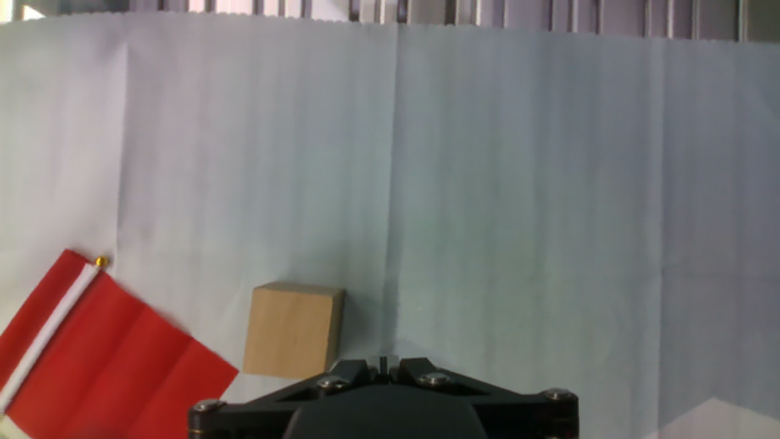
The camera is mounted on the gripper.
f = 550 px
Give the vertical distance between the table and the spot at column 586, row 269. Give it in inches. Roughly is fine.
0 inches
